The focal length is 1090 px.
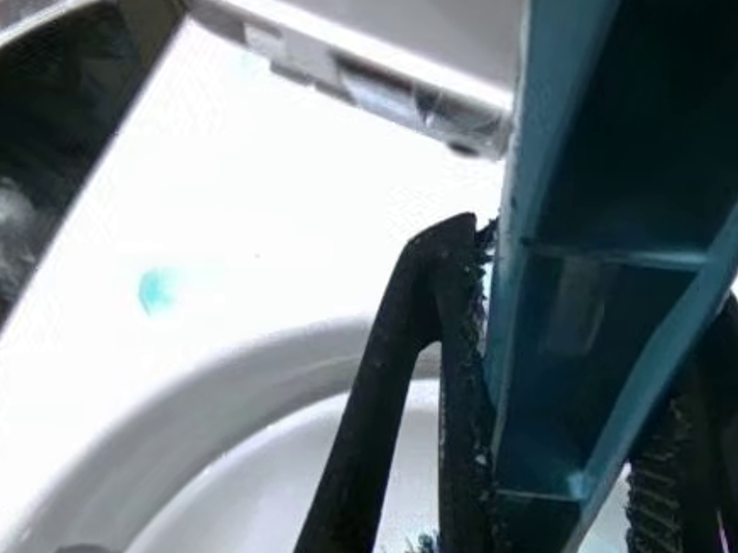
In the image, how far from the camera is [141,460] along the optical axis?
380 mm

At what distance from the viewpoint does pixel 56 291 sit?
388 mm

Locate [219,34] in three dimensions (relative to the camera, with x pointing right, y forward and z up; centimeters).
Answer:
(-5.3, 40.7, 8.8)

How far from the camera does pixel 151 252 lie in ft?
1.261

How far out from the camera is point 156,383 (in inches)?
14.45

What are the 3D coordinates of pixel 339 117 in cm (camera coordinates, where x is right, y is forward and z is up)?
(-0.9, 38.4, 5.5)

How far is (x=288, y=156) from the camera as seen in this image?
384 millimetres

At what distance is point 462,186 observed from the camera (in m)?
0.363

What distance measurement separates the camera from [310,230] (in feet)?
1.220

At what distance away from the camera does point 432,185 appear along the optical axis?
1.200 ft

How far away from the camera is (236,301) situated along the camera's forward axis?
0.370 m

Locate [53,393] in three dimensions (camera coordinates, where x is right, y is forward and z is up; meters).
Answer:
(-0.105, 0.375, -0.039)
